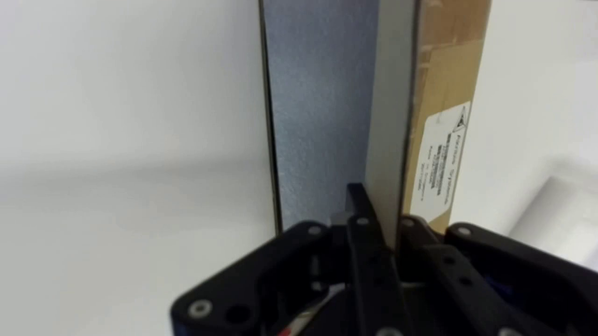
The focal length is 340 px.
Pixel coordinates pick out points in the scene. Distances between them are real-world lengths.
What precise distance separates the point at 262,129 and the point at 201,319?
174 millimetres

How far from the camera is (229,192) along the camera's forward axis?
26.2cm

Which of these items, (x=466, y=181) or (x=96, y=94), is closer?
(x=96, y=94)

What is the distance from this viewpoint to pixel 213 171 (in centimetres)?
25.2

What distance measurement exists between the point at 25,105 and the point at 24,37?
4.2 centimetres

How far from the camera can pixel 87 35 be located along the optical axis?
20.3 cm

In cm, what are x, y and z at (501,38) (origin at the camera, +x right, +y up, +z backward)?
(13.8, 9.1, -23.6)

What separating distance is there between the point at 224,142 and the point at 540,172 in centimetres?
26.4

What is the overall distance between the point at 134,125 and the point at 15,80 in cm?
7.0

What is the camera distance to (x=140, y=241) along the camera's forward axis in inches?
10.65

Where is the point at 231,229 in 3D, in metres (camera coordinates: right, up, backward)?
(-0.057, -0.048, -0.276)

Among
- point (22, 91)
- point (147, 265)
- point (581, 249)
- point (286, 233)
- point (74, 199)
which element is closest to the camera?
point (286, 233)

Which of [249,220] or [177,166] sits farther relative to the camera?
[249,220]

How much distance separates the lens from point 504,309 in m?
0.076

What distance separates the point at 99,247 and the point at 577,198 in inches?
16.22

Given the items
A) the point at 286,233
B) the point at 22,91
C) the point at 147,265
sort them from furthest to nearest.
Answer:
the point at 147,265, the point at 22,91, the point at 286,233

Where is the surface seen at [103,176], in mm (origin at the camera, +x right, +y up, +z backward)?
(-141, -5, -243)

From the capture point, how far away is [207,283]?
0.308ft

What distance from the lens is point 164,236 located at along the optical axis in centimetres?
27.1

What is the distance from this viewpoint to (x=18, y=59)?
0.668 feet

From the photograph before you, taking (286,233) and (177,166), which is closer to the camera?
(286,233)

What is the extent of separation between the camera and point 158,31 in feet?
0.679

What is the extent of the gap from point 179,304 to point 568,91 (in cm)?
31.0
